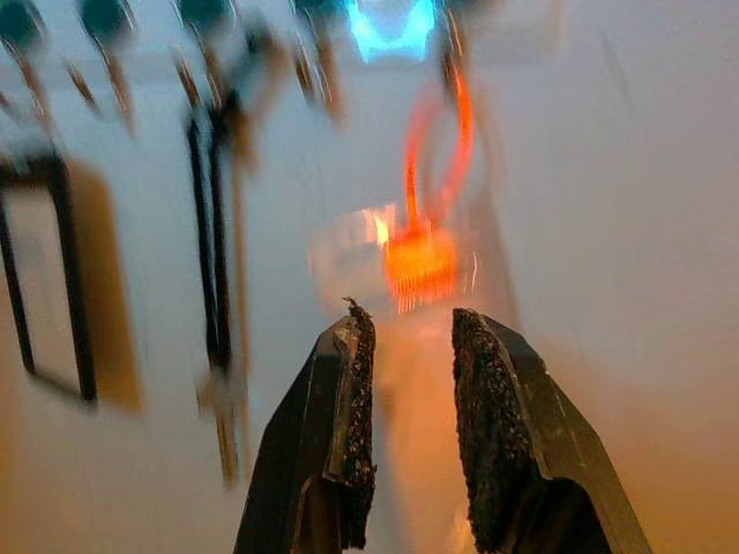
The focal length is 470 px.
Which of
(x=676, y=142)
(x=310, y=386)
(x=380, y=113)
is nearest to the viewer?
(x=310, y=386)

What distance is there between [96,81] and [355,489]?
0.189m

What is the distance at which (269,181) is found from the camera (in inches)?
6.42

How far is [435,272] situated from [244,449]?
12.2 cm

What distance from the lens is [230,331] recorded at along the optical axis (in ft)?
0.612

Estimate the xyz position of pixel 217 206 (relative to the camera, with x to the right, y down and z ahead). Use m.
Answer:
(-0.057, -0.024, 0.175)

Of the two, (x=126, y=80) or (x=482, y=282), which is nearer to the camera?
(x=482, y=282)

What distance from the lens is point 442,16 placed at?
126 mm

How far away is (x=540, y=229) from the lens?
0.126m

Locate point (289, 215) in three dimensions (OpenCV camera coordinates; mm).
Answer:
(-28, -19, 162)

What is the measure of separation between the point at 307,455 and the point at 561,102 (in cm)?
10.3

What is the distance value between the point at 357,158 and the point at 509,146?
0.046 meters

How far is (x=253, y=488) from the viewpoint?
0.220ft

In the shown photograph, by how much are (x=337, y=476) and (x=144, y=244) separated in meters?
0.160

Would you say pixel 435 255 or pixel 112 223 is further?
pixel 112 223

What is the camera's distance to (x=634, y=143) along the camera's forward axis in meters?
0.115

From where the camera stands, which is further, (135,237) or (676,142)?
(135,237)

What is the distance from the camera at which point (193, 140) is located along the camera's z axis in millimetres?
172

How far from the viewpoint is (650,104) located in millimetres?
112

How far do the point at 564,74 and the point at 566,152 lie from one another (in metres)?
0.019

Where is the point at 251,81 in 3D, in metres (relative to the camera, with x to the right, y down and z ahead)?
(-0.040, -0.063, 0.156)

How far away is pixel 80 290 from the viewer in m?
0.215

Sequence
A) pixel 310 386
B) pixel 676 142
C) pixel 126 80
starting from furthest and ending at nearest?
1. pixel 126 80
2. pixel 676 142
3. pixel 310 386
